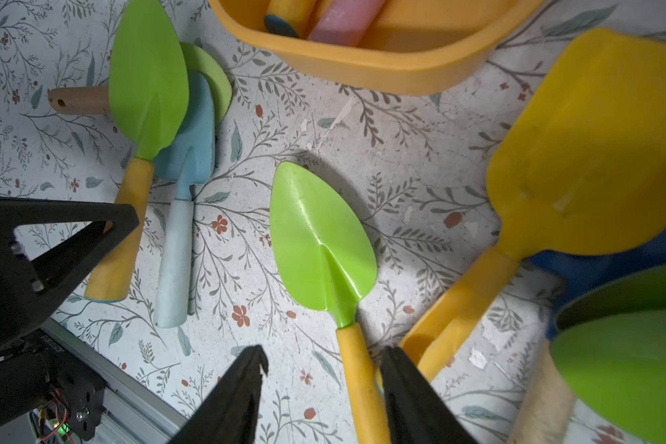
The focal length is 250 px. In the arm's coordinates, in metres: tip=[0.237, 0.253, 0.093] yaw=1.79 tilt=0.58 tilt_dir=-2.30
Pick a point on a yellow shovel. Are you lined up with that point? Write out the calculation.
Yellow shovel: at (592, 170)
Spot straight below the gripper: (369, 295)
Error right in the image ≈ 0.111 m
Error up in the image ≈ 0.072 m
Image right, in the arm's axes = (cos(yaw), sin(yaw)) = (cos(1.79), sin(1.79)) = (-0.217, 0.976)
Image up, in the arm's axes = (-sin(yaw), cos(yaw)) = (-0.976, -0.217)
Move = error right × image right + error up × image up = 0.111 × (-0.217, 0.976) + 0.072 × (-0.976, -0.217) = (-0.094, 0.093) m
New position = tip + move = (0.237, 0.253) + (-0.094, 0.093) = (0.143, 0.346) m
Length of the move = √((-0.094)² + 0.093²) = 0.132 m
Lined up (within 0.02 m)? 0.132 ≥ 0.02, so no
